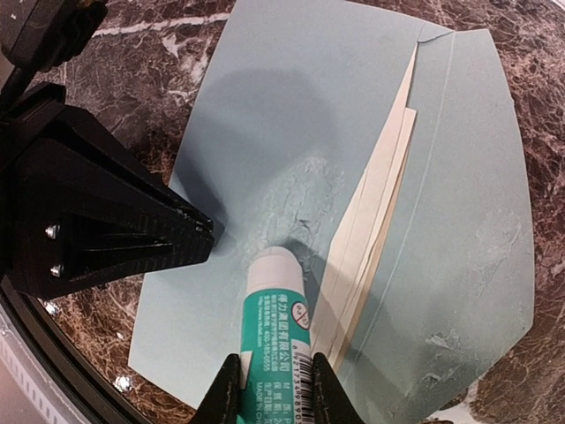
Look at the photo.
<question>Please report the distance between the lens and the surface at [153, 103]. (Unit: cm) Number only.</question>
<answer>14.7</answer>
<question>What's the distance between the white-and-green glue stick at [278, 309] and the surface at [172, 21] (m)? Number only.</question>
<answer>0.164</answer>
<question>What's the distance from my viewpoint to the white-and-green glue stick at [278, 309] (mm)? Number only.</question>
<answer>91</answer>
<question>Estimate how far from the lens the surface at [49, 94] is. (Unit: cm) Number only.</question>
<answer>10.7</answer>
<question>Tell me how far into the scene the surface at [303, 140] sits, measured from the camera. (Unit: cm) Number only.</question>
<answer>12.3</answer>
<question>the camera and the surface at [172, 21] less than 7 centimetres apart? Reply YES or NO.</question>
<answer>NO</answer>
